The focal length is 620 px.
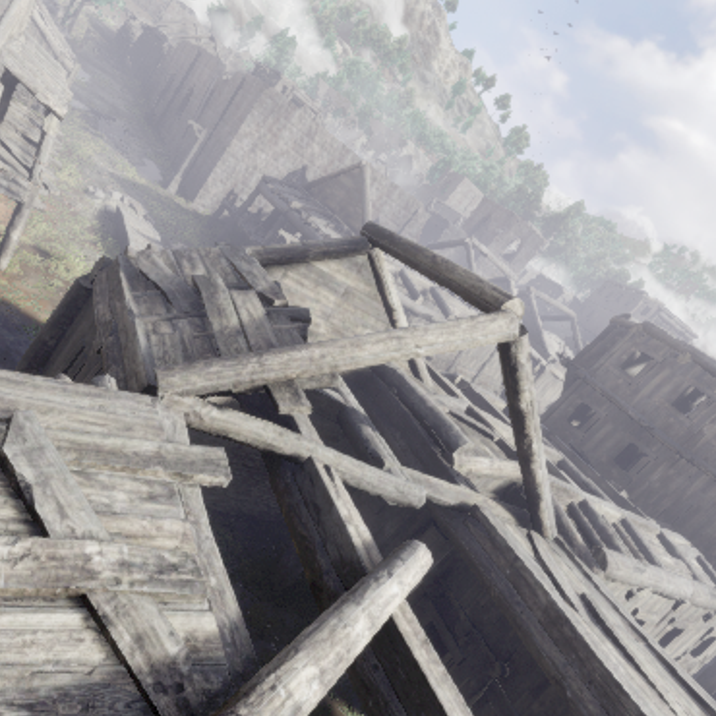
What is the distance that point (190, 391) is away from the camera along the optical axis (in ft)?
24.2

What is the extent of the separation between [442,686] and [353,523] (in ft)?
7.05

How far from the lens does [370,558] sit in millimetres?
7239

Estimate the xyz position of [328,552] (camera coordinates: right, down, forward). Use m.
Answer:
(-0.40, 2.38, 7.51)

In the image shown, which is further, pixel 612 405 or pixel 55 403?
pixel 612 405

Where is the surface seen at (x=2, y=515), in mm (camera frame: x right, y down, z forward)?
(-2785, 1238, 4467)

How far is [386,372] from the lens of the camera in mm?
14313

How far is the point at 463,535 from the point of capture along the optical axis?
11.1 m

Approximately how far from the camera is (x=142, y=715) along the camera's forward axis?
3.74 metres

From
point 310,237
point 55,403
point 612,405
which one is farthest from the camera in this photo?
point 310,237

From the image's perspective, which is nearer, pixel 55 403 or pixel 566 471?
pixel 55 403

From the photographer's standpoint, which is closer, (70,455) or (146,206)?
(70,455)

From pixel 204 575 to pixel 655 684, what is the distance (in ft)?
25.6

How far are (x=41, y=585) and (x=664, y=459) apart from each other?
2285cm

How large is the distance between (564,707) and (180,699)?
9.88 metres

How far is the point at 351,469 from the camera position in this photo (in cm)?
912

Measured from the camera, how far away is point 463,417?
14.5 metres

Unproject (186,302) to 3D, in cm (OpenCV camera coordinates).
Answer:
(-271, -86, 945)

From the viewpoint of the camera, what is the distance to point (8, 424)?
5.32 metres

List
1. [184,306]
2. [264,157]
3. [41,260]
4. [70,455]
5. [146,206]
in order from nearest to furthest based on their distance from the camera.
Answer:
[70,455], [184,306], [41,260], [146,206], [264,157]

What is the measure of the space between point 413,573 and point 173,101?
5752 cm

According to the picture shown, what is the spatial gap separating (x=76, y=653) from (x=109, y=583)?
556 mm

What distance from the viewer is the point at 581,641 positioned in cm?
914
